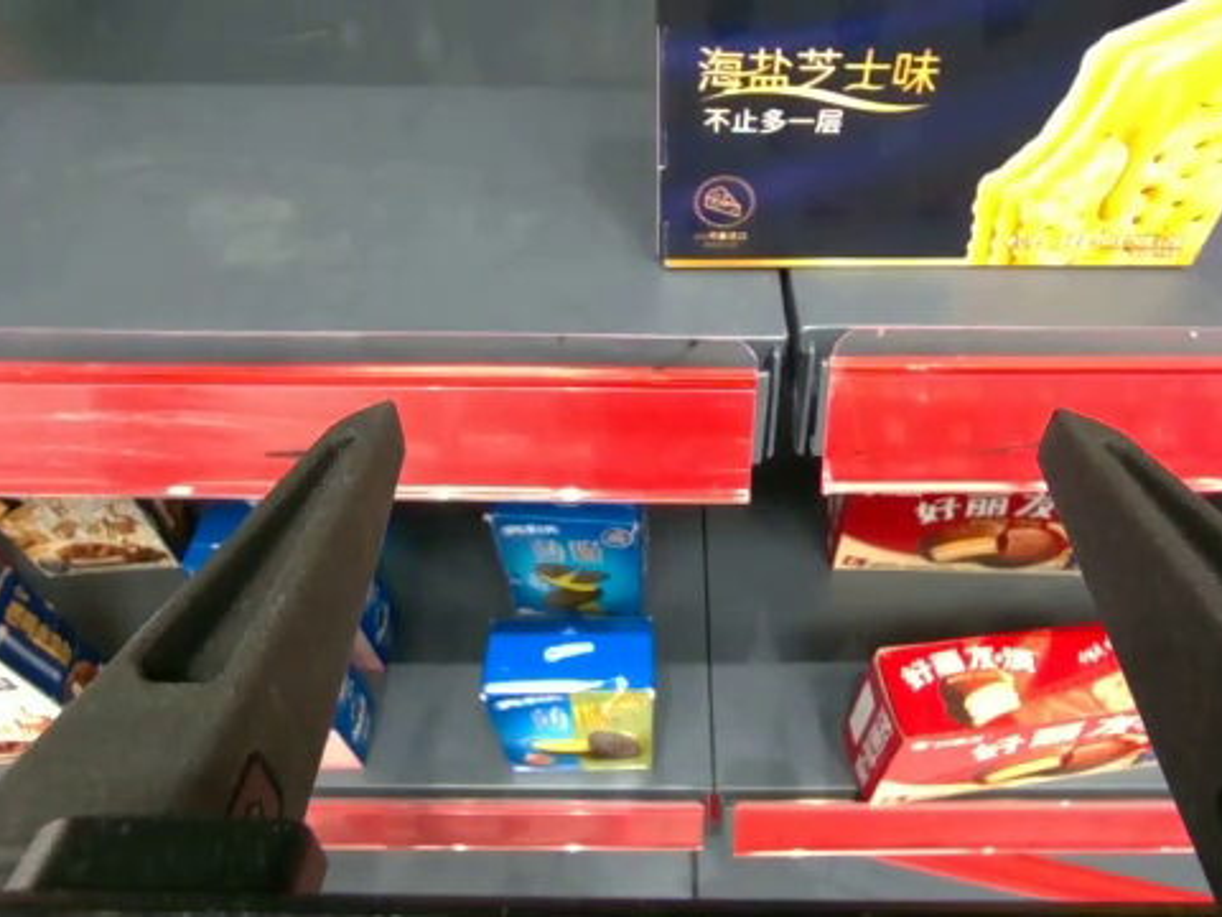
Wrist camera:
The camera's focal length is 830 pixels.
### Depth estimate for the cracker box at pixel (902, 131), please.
0.219 metres

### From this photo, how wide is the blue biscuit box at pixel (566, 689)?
0.097 metres

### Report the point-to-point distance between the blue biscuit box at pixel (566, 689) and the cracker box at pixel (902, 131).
0.353 metres

